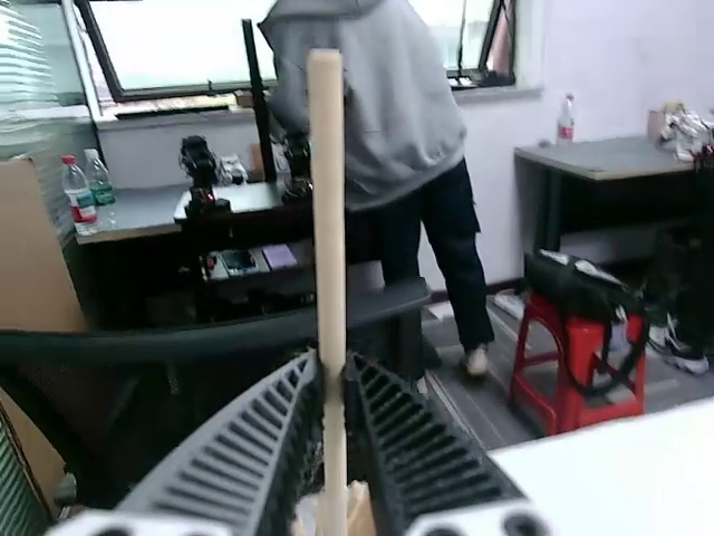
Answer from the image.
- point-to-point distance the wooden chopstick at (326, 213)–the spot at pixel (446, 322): 2.48 meters
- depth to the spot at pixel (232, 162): 1.90 meters
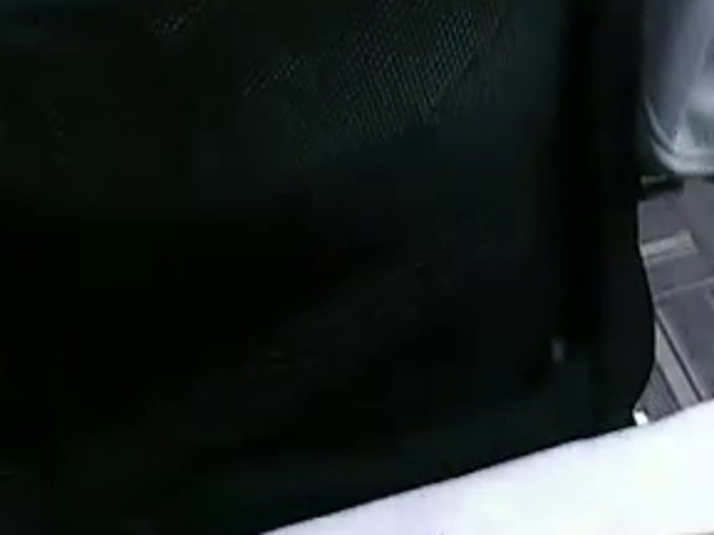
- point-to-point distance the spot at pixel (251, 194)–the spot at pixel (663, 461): 0.26 meters
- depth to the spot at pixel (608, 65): 0.58 meters
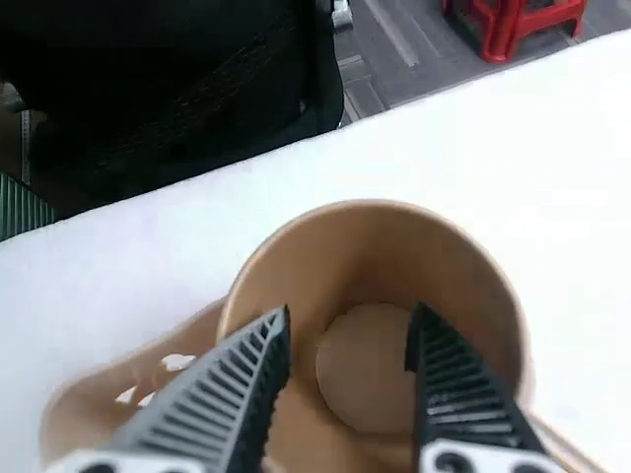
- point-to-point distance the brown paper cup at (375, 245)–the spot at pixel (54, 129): 0.66 meters
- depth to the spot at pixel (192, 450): 0.08 meters
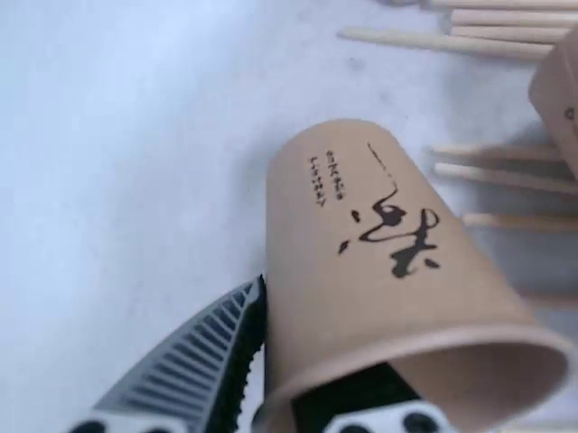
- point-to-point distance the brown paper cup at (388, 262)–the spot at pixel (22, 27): 0.28 meters
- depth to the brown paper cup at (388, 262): 0.09 meters
